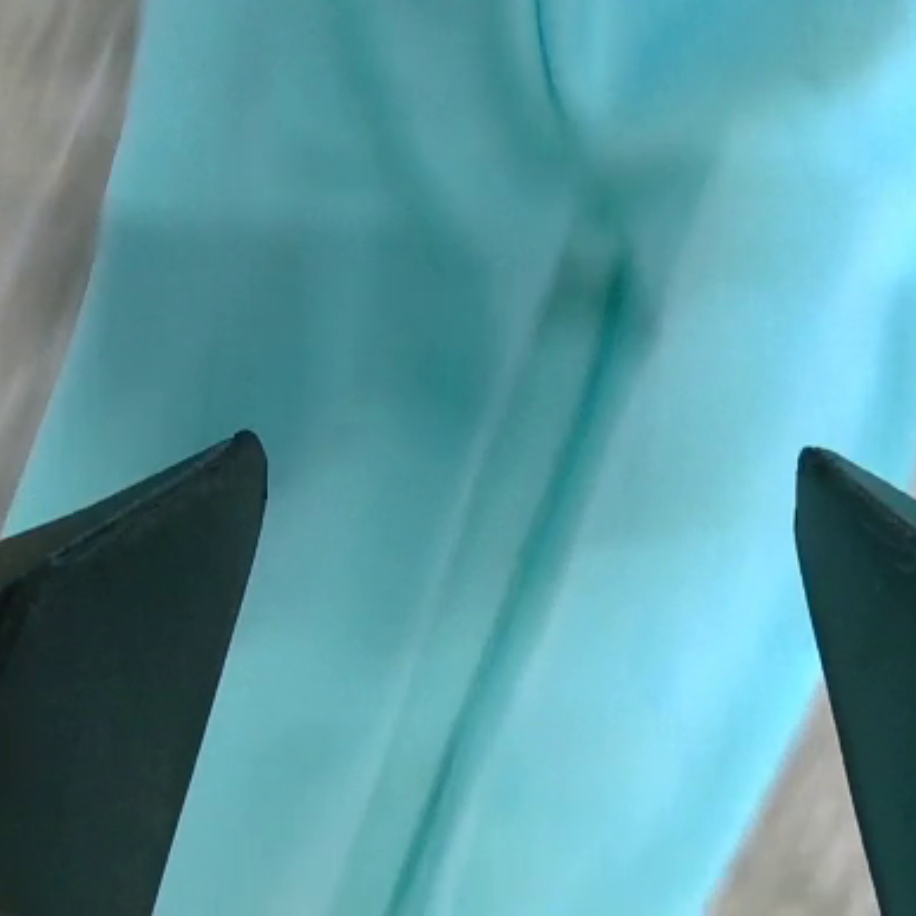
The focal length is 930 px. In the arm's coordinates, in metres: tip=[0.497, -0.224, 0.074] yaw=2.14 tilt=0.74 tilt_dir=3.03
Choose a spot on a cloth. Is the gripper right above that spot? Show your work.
Cloth: pixel (600, 136)
Where the gripper would land: (409, 365)
Offset right in the picture: about 0.043 m
Offset up in the picture: about 0.045 m
Picture right, in the arm's axes = (cos(yaw), sin(yaw)) = (cos(2.14), sin(2.14)) = (-0.539, 0.842)
Picture up, in the arm's axes = (-sin(yaw), cos(yaw)) = (-0.842, -0.539)
Move = offset right * picture right + offset up * picture up = 0.043 * (-0.539, 0.842) + 0.045 * (-0.842, -0.539) = (-0.061, 0.012) m
New position = tip + move = (0.497, -0.224) + (-0.061, 0.012) = (0.436, -0.212) m
Distance to move = sqrt((-0.061)^2 + 0.012^2) = 0.062 m
Lined up (within 0.02 m)? 0.062 >= 0.02, so no
